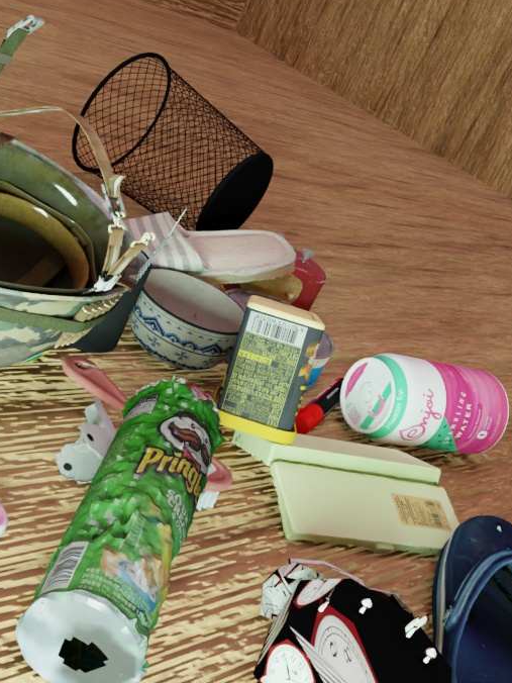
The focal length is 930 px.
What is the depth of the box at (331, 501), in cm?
78.5
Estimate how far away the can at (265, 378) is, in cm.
79.4
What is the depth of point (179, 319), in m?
0.863
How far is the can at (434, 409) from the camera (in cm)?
93.5
